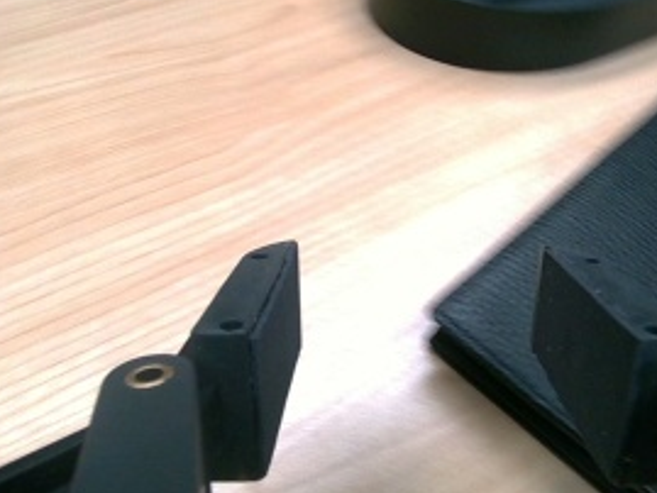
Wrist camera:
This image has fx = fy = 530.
### How far does the point at column 252, row 79 lie from the point of view of this shot? No need to be exact. Say it as you would aloud.
Twenty-five centimetres

### What's the depth to the point at column 443, row 184? No need to be exact. Say it as you would aloud.
Twenty centimetres

### Estimate the camera's range to the point at column 137, row 20. No need to be exact. Say it as you would aloud.
Twenty-nine centimetres

### quick q: the point at column 550, row 359 farther from cam than the point at column 177, row 233? Answer yes or no.
No

### Could you estimate how far the point at column 477, row 413 is from the camera? No need to be exact. Say it as you would aloud.
Fourteen centimetres

### For this image, determine the depth of the point at column 453, row 128. No need to be exact. Say it as you would aloud.
Twenty-two centimetres

### What is the true 3D distance from the point at column 550, row 359 to the point at column 177, row 233? No need to be exact. Say it as you would aloud.
Fourteen centimetres

